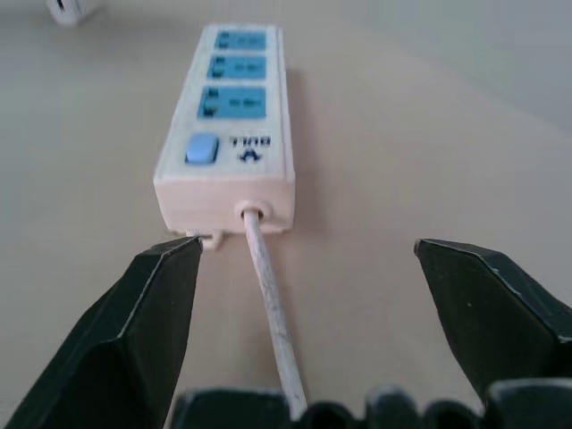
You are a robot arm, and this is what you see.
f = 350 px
Prompt: If I'm looking through this camera, how far away is pixel (173,219)?
Response: The camera is 155 mm from pixel (173,219).

Prompt: please estimate depth for pixel (441,308)
Response: It's about 90 mm away.

Prompt: Find the real distance, not the image one, between pixel (482,326) and pixel (361,330).
Response: About 67 mm.

Prompt: At what distance from the camera does pixel (361,330) appear?
Response: It's about 136 mm away.

